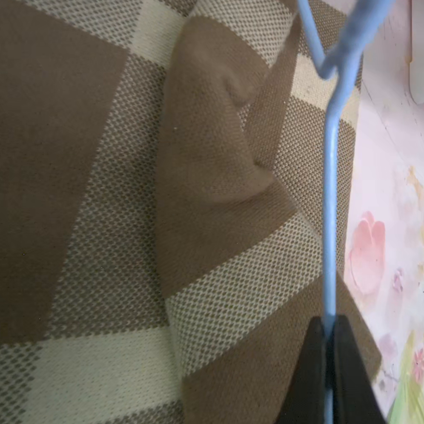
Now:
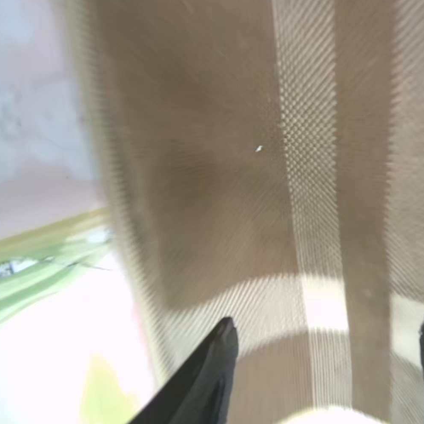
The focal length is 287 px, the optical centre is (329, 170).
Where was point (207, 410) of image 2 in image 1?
on the gripper
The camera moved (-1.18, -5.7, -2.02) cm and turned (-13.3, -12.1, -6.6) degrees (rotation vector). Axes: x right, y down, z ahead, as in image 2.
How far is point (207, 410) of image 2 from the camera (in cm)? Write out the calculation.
In image 1: it moves with the camera, so can't triangulate
Estimated depth ≈ 7.7 cm
